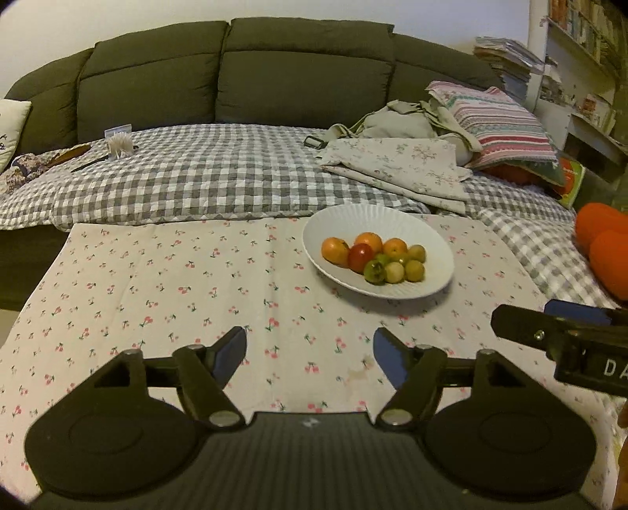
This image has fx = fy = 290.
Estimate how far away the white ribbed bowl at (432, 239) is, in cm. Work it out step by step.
Physical span ≈ 21.3 cm
Opposite edges: (303, 230), (453, 273)
Apparent span = √((453 - 303)² + (273 - 230)²) = 156 px
Distance = focal length · physical span / apparent span = 290 · 21.3 / 156 = 39.6 cm
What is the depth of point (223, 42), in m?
0.795
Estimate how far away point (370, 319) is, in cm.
33.6
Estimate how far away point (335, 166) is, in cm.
53.1
